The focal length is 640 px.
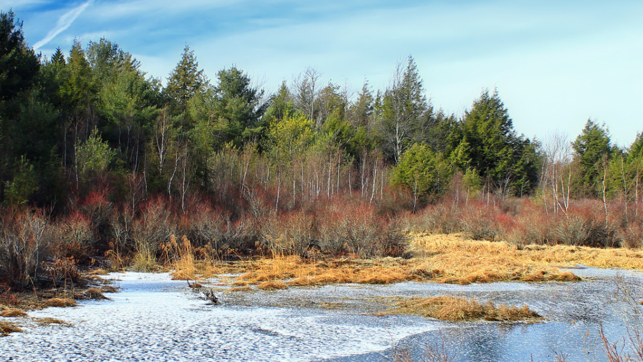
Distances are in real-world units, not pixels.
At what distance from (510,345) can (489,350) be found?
0.63 meters

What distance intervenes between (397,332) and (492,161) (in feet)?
165

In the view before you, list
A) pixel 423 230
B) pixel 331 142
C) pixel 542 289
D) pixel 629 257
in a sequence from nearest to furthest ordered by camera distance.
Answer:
pixel 542 289 < pixel 629 257 < pixel 423 230 < pixel 331 142

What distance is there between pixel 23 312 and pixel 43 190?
49.3 feet

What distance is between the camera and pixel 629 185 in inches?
2152

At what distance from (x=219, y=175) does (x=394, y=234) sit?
1471 centimetres

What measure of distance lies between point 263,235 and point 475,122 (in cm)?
3819

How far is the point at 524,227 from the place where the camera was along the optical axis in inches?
1328

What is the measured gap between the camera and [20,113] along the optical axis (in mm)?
31563

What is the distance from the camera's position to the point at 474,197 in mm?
50797

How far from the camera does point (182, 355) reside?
9437 mm

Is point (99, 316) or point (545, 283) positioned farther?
point (545, 283)

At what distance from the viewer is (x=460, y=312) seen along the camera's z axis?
533 inches

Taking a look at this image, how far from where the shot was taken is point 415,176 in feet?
154

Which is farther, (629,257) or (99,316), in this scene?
(629,257)

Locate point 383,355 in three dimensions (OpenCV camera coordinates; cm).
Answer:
(93, 268, 987)

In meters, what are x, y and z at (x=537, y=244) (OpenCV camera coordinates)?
(10.56, 3.13, 32.64)

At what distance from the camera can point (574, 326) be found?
1268cm

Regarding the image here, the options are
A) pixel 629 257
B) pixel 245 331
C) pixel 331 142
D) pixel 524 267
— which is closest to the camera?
pixel 245 331

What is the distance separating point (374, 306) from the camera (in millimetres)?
14927

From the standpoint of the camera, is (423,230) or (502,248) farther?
(423,230)

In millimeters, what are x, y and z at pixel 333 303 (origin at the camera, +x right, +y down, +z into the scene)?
(253, 2929, 15332)

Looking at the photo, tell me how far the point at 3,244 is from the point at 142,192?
1429 cm
